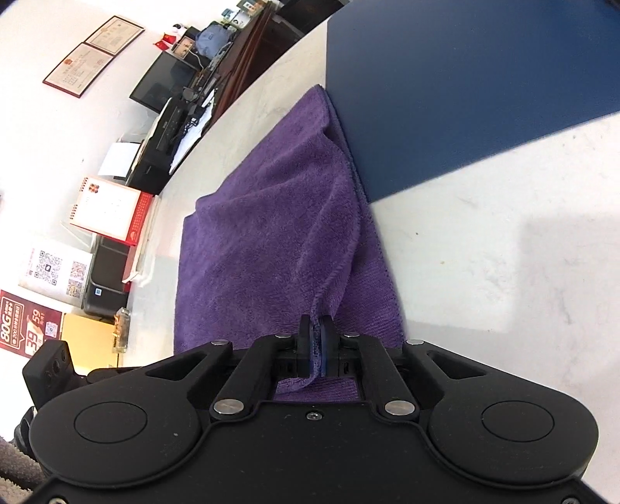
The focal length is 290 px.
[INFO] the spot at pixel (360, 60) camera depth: 24.0 cm
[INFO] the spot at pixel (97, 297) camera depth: 75.9 cm
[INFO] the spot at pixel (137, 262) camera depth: 73.4 cm
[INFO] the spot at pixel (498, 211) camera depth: 11.8 cm
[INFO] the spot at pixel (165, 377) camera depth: 7.0 cm
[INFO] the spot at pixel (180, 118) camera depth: 100.5 cm
